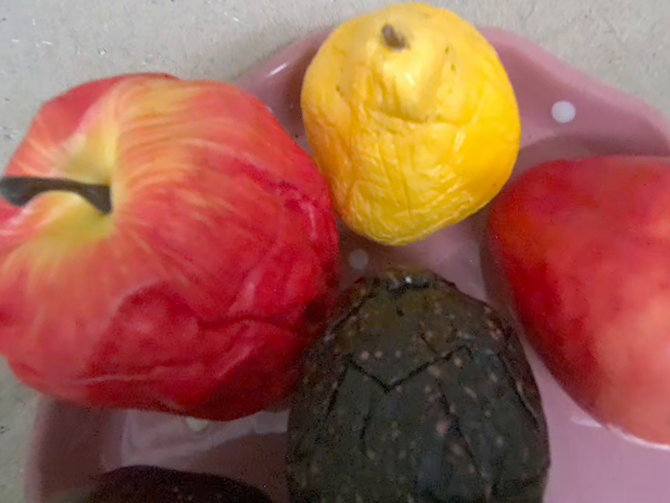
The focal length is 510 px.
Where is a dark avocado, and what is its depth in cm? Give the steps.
Position in the image: (417, 460)
Edges: (289, 491), (543, 491)
Apparent span = 543 - 289 = 254 px
Actual span ≈ 4.6 cm
Depth = focal length · actual span / apparent span = 510 · 4.6 / 254 = 9.2 cm
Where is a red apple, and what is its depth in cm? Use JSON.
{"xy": [152, 282], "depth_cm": 8.5}
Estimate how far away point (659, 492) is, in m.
0.13
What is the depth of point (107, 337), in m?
0.09
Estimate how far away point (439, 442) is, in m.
0.09
